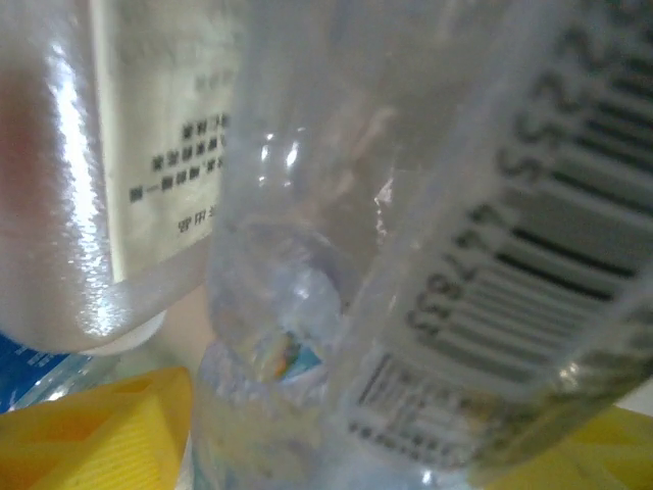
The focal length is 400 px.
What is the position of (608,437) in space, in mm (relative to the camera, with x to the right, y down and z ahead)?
(48, 33, 68)

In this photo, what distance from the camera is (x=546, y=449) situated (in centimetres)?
6.4

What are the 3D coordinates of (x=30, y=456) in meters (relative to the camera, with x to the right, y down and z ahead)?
(-0.044, 0.031, 0.059)

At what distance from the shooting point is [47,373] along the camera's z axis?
0.425ft

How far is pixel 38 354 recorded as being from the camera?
0.422 feet

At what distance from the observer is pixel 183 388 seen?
3.46 inches

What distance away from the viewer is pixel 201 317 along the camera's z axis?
14.7 cm

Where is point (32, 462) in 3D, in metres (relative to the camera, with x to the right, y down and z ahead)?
(-0.043, 0.032, 0.059)

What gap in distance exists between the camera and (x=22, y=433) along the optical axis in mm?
64

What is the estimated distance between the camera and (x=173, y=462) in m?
0.08

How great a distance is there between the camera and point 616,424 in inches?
2.69

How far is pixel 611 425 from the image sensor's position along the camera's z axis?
6.9cm
